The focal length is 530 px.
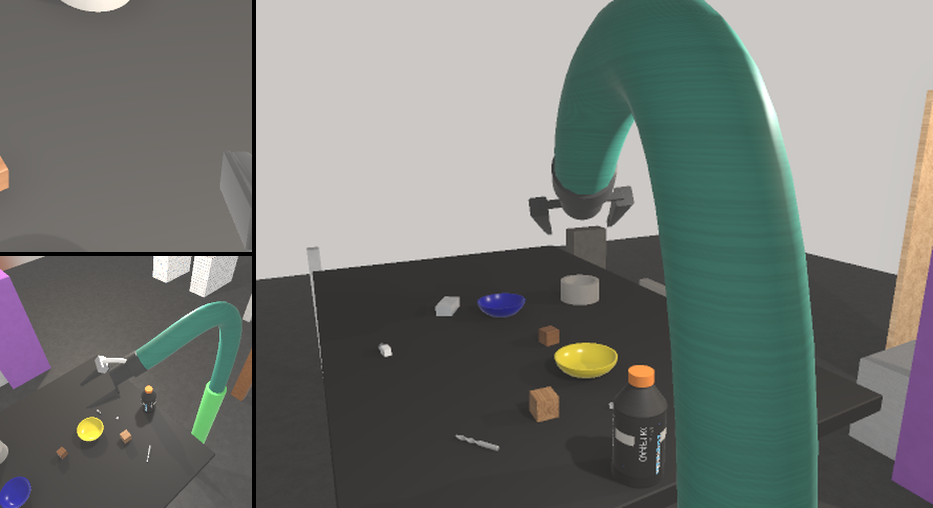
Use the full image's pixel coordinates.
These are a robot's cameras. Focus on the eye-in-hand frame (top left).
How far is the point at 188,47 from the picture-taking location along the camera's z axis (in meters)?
0.543

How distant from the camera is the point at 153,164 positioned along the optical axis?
44.9 cm

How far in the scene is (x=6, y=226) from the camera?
39.3 cm

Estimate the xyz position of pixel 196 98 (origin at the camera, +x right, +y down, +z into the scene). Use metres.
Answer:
(0.067, -0.027, 0.503)

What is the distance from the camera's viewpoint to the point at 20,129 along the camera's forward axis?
1.467 feet

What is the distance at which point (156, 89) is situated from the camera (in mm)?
501

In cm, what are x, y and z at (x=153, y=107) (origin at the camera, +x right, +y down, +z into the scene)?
(2.5, -1.7, 48.7)

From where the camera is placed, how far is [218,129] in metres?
0.484

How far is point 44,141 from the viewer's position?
0.444 m

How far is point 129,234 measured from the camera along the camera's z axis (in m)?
0.407

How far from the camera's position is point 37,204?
40.8cm
